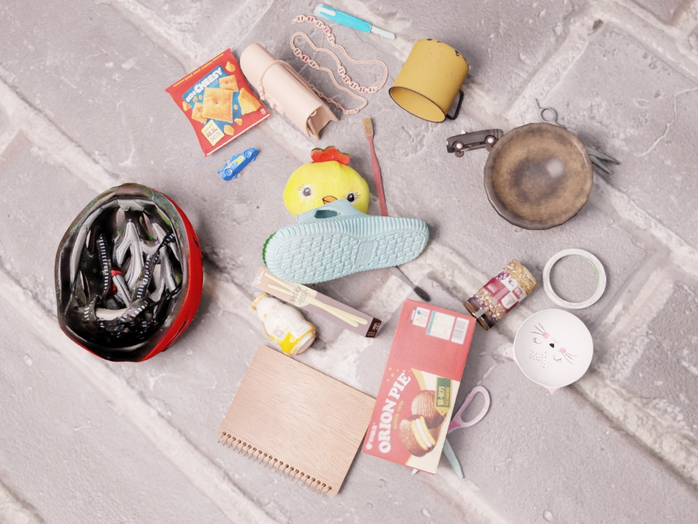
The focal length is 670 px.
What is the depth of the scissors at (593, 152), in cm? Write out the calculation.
Edge pixels: (534, 99), (615, 164)
Physical size across the view: about 16.6 cm
Apparent size = sqrt((615 - 534)^2 + (164 - 99)^2) = 104 px
Depth = focal length * physical size / apparent size = 670 * 16.6 / 104 = 106.9 cm
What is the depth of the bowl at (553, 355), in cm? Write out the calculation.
Edge pixels: (552, 308), (552, 393)
Physical size across the view: about 12.7 cm
Apparent size = 393 - 308 = 85 px
Depth = focal length * physical size / apparent size = 670 * 12.7 / 85 = 100.1 cm
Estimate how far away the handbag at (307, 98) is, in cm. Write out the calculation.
Edge pixels: (257, 43), (347, 114)
Physical size across the view: about 18.4 cm
Apparent size = sqrt((347 - 257)^2 + (114 - 43)^2) = 115 px
Depth = focal length * physical size / apparent size = 670 * 18.4 / 115 = 107.2 cm
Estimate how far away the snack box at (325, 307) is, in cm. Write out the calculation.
Edge pixels: (256, 275), (379, 330)
Physical size across the view: about 20.7 cm
Apparent size = sqrt((379 - 256)^2 + (330 - 275)^2) = 135 px
Depth = focal length * physical size / apparent size = 670 * 20.7 / 135 = 102.7 cm
